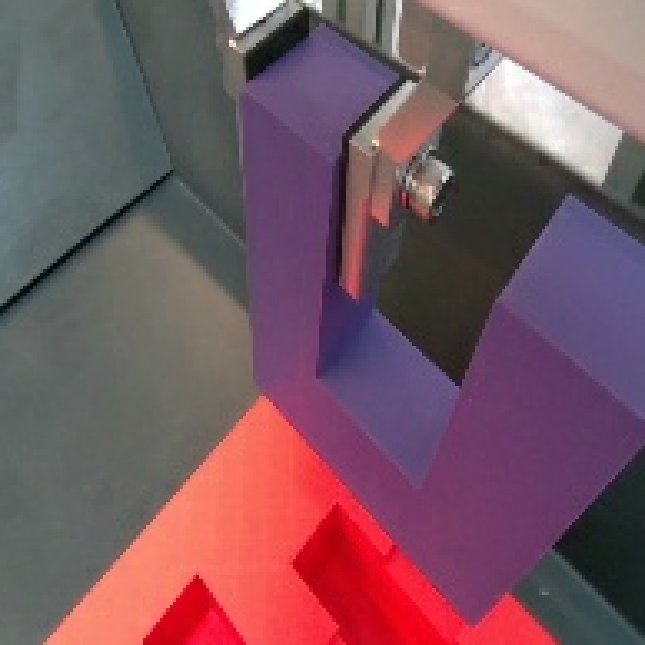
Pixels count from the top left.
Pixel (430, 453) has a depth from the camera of 16 cm.
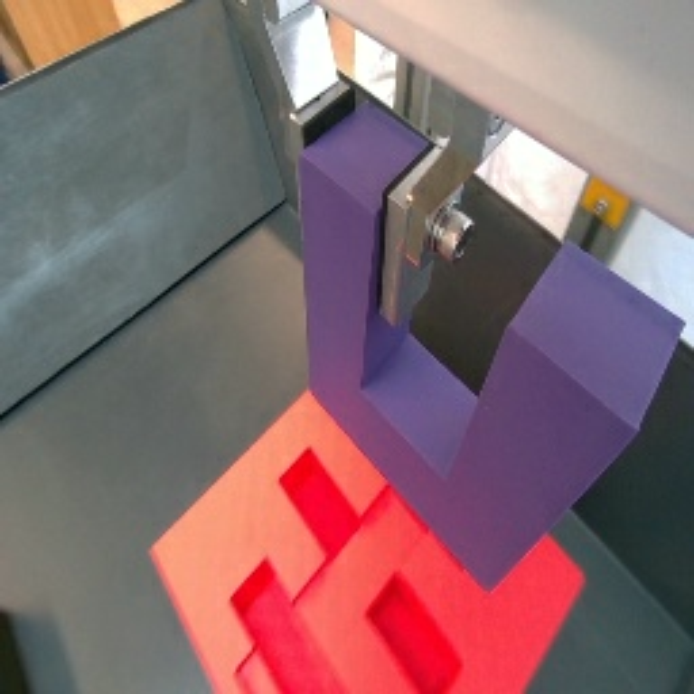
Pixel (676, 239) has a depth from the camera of 39 cm.
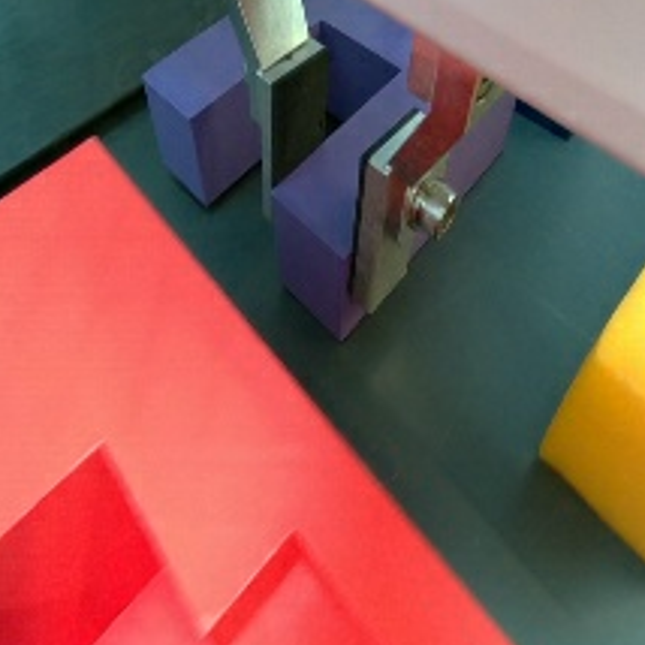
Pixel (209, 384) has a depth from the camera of 8 cm.
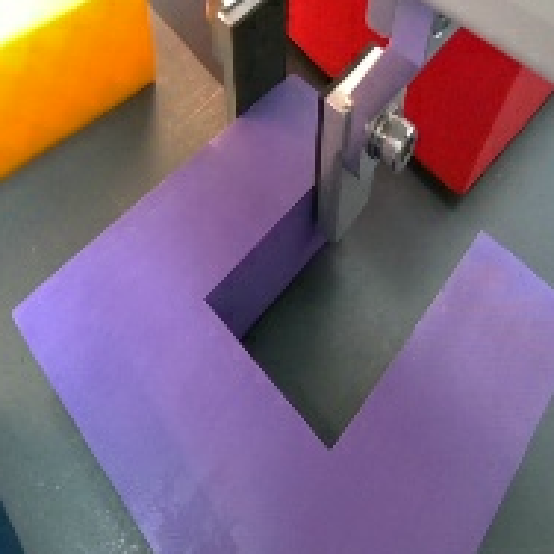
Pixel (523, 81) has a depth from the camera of 14 cm.
